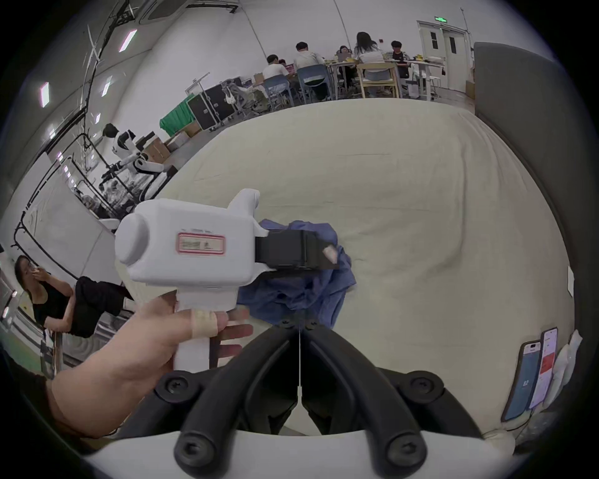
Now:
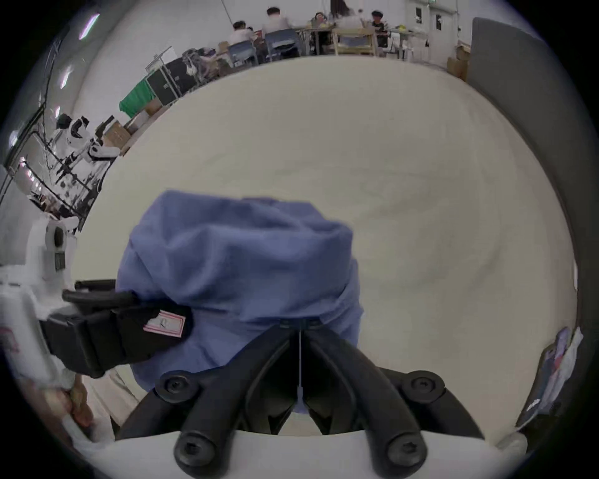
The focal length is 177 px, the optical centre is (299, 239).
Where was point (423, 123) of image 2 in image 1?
[414, 166]
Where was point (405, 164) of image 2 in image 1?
[391, 201]
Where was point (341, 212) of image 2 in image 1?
[345, 231]
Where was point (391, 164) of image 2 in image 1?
[381, 201]
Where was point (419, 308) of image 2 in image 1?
[387, 286]
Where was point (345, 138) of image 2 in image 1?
[354, 183]
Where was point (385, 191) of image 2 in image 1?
[374, 218]
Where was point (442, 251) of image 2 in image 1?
[407, 254]
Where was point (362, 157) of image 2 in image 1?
[363, 197]
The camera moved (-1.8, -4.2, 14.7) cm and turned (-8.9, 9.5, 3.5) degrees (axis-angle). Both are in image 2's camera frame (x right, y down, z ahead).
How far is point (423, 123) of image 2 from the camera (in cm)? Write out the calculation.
Match in image 1: (414, 166)
Lens distortion: too large to triangulate
Depth by eye ≈ 24.6 cm
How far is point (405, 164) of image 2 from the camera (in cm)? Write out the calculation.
Match in image 1: (391, 201)
Lens distortion: too large to triangulate
Depth by eye ≈ 21.1 cm
